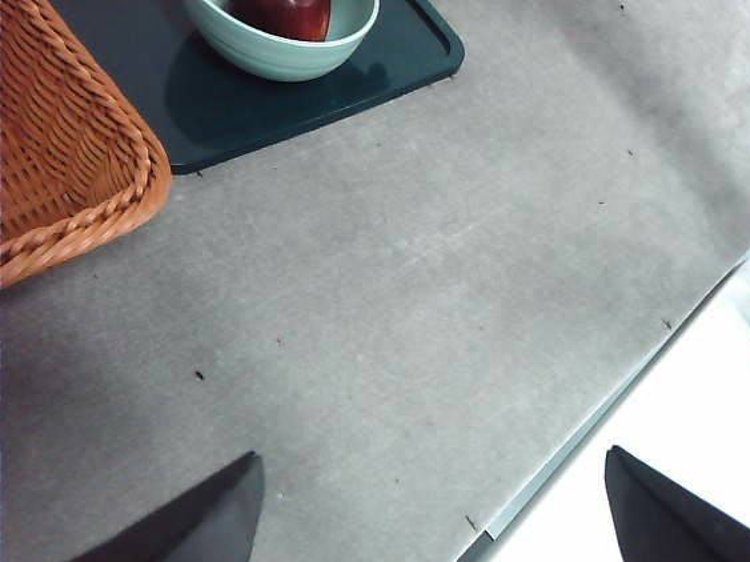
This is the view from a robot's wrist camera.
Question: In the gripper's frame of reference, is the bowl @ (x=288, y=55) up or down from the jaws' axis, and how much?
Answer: Up 9.1 cm.

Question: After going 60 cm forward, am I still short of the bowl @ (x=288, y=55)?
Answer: No.

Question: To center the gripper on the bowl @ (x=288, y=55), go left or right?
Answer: left

